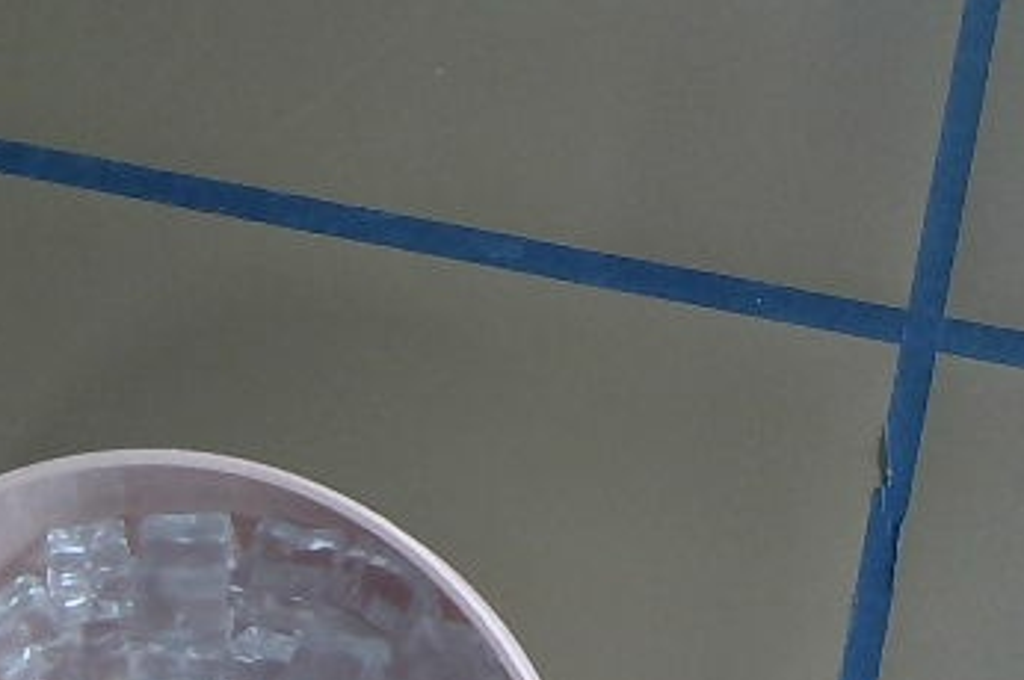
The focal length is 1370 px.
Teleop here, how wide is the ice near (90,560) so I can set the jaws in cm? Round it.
2
